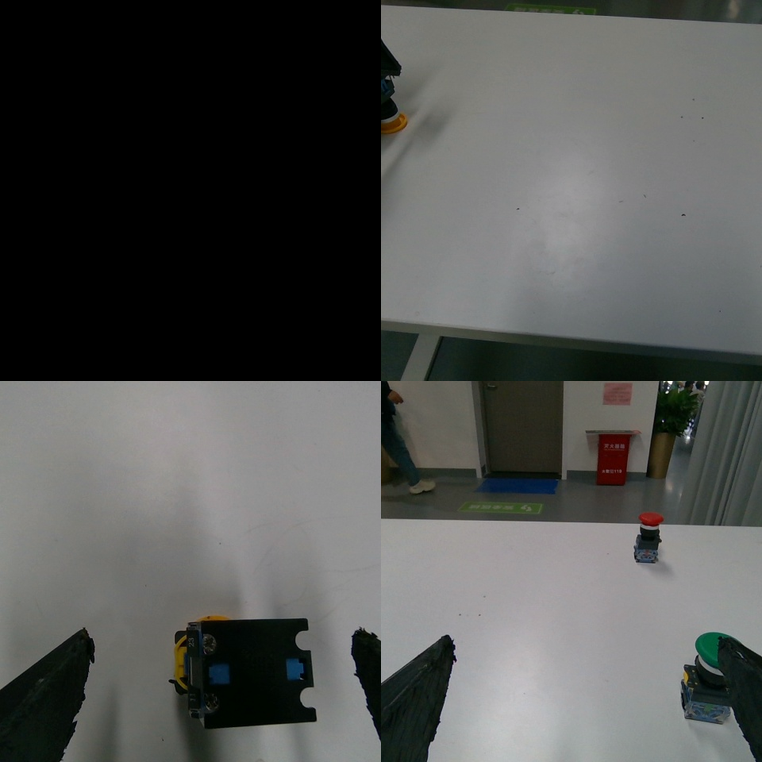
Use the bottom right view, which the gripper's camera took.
### Camera distance of the green button seen at (709, 679), in mm? Tell me briefly.
Looking through the camera, the green button seen at (709, 679) is about 250 mm away.

### Camera distance of the point at (391, 704), in mm? Tell me briefly.
Looking through the camera, the point at (391, 704) is about 65 mm away.

### Camera distance of the red button seen at (648, 535), in mm? Tell me briefly.
Looking through the camera, the red button seen at (648, 535) is about 497 mm away.

